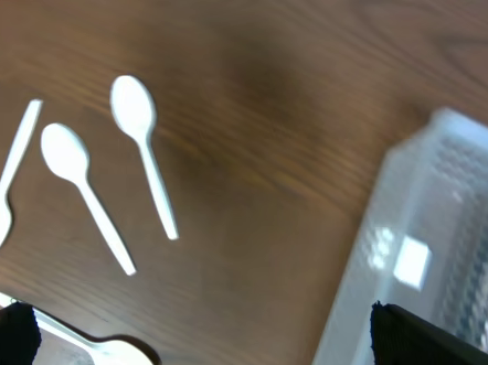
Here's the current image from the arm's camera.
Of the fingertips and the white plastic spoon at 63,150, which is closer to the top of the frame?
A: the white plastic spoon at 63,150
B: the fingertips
A
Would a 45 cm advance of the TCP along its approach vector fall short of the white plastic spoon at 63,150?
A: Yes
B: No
B
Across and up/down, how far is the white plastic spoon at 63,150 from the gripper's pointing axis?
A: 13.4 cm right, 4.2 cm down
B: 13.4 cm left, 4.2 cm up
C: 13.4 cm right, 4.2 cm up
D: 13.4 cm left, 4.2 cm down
D
